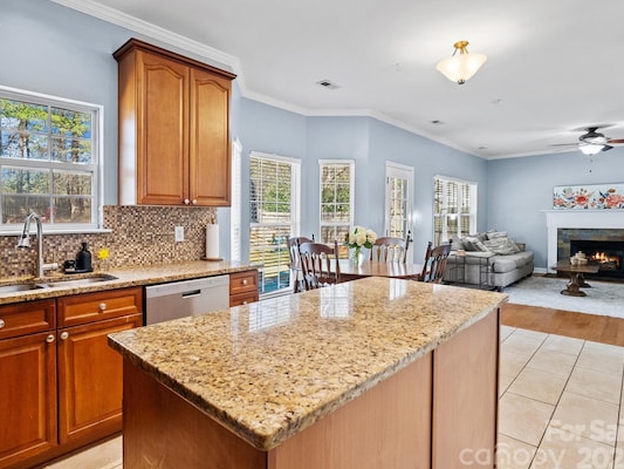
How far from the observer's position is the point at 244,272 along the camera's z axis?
9.28ft

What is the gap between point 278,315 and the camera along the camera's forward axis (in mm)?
1300

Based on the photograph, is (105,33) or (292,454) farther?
(105,33)

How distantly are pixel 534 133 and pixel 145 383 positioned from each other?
7.66 m

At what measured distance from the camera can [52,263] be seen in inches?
93.3

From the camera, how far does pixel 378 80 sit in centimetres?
421

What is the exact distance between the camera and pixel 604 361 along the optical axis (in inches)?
135

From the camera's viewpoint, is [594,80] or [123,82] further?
[594,80]

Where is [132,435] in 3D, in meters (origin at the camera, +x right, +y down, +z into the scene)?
(-0.51, 0.57, 1.03)

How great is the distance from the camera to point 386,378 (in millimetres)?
880

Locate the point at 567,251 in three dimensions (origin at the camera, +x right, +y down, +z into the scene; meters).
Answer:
(5.55, 0.38, 8.50)

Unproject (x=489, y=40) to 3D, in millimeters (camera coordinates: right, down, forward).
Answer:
(1525, -1669, 3339)

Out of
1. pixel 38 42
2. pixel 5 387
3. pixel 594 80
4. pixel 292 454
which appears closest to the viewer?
pixel 292 454

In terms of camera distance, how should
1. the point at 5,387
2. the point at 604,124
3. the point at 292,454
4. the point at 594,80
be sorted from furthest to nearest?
the point at 604,124
the point at 594,80
the point at 5,387
the point at 292,454

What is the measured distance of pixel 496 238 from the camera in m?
8.03

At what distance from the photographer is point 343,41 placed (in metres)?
3.31

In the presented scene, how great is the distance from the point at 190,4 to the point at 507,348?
4037 mm

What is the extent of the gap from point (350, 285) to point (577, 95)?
4.72m

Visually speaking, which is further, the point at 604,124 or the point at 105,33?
the point at 604,124

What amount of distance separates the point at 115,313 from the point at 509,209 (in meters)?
9.34

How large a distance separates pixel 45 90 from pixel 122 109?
47 centimetres

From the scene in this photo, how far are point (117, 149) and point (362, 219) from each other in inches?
134

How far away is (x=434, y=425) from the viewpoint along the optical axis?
1192 millimetres
